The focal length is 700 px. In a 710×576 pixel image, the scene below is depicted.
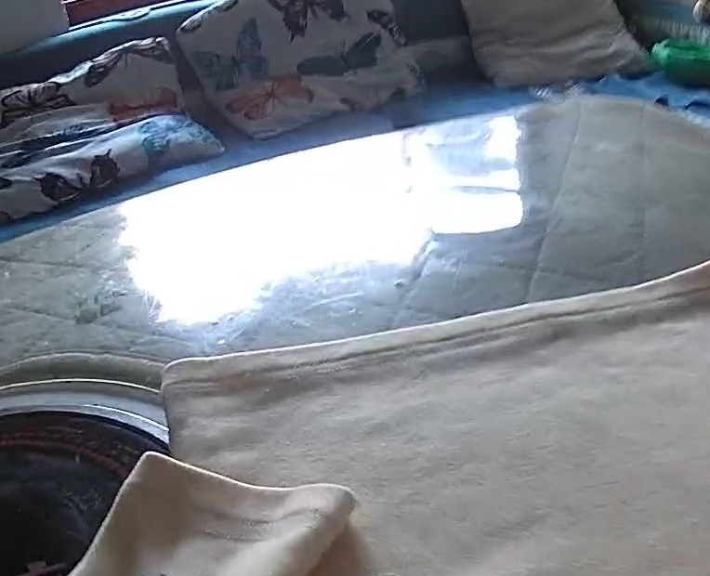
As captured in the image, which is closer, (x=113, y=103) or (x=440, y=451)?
(x=440, y=451)

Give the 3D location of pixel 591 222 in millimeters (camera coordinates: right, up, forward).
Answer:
(135, 41, 381)

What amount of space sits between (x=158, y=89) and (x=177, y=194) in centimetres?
138.3

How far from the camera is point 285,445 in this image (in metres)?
0.236

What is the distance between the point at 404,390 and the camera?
0.258 meters

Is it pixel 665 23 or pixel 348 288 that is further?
pixel 665 23

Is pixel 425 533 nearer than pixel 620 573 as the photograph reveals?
No

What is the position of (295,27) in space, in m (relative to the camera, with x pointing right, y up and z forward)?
(-0.145, 0.724, 1.803)

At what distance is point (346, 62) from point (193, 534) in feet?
5.909

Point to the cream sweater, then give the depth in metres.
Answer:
[594, 439], 0.223 metres

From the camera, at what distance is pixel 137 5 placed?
6.769 ft

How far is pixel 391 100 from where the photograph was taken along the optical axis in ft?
6.192

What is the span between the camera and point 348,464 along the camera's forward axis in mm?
225

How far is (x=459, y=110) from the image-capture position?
1.776 metres

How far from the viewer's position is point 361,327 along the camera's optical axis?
1.003 ft

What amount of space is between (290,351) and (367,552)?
0.115 meters

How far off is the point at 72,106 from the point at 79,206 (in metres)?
0.376

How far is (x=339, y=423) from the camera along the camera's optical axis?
9.62 inches
